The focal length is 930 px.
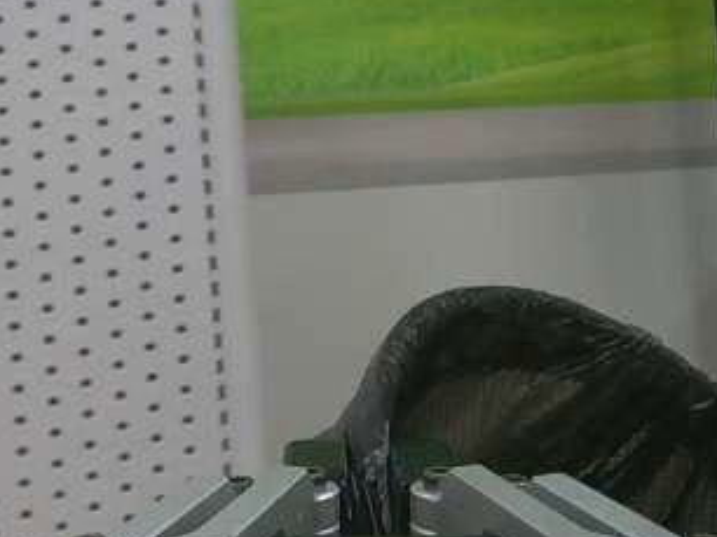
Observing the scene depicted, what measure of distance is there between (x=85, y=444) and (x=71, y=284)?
83 millimetres

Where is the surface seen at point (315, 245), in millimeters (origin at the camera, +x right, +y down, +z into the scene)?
(-50, -26, 1045)

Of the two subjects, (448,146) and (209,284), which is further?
(448,146)

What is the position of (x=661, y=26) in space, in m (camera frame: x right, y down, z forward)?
(0.373, -0.298, 1.150)

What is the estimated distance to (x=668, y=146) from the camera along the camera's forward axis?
1.15 m

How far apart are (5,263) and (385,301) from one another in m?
0.63

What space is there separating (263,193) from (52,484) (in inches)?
23.05

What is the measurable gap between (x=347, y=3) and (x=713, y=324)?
1.938ft

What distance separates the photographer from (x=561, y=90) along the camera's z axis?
1116 millimetres

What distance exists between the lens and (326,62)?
1052 millimetres

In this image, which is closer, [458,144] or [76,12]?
[76,12]

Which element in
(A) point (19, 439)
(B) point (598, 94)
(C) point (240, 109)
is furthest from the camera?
(B) point (598, 94)

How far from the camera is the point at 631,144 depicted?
1.14 m

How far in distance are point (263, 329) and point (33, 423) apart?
0.56 metres

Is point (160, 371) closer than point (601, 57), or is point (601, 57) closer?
point (160, 371)

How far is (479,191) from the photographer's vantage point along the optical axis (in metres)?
1.09

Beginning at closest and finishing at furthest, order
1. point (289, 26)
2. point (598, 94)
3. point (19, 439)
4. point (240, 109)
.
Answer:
point (19, 439)
point (240, 109)
point (289, 26)
point (598, 94)

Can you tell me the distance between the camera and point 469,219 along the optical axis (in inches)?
42.79

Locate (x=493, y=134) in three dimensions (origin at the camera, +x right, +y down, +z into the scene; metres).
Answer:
(0.157, -0.157, 1.095)

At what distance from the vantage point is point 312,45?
1.05 meters

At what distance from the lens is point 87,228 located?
47.9 centimetres

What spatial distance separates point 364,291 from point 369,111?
0.21 meters

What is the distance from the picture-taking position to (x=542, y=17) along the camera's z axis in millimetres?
1113
